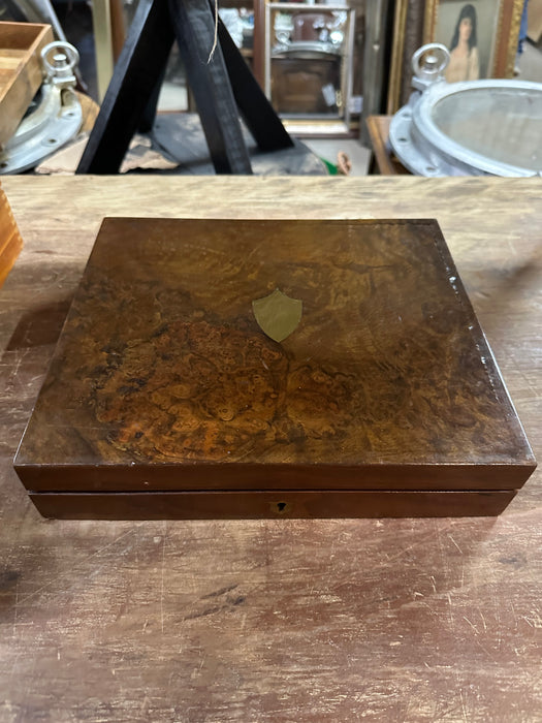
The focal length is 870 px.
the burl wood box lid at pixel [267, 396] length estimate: 11.7 in.
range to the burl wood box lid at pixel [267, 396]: 22.4 in.
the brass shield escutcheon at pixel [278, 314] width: 1.2 in.
